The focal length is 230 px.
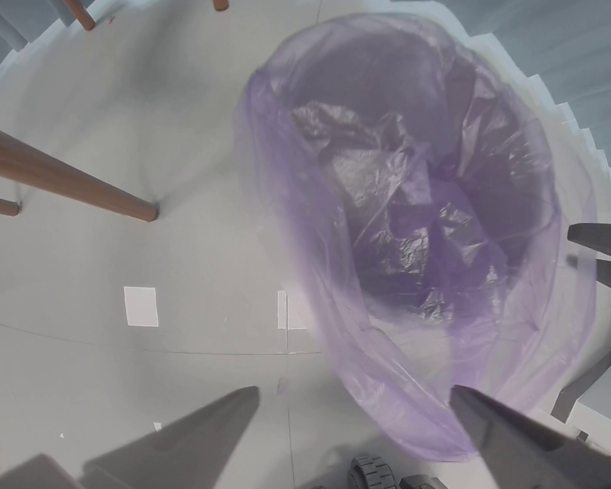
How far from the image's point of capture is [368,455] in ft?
1.213

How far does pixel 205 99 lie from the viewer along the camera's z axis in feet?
1.119

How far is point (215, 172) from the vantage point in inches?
13.60

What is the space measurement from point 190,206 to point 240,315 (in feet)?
0.604

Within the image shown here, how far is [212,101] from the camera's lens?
1.124 ft

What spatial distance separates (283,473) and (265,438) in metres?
0.123

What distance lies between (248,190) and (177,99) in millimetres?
209

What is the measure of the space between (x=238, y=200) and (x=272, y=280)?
0.439ft

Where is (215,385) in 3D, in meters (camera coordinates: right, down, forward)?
(-0.167, 0.236, 0.342)

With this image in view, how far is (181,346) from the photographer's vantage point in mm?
338

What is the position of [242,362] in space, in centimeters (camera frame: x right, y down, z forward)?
(-11.2, 19.2, 34.8)

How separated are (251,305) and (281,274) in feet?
0.226

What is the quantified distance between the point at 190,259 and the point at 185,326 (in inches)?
4.22

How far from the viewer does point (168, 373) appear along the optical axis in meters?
0.334

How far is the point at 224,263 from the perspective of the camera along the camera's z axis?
0.347 metres

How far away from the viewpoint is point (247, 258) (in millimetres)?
351

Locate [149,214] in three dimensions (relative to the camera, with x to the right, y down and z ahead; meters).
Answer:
(-0.228, -0.049, 0.309)

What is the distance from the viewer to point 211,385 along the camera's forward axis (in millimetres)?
341
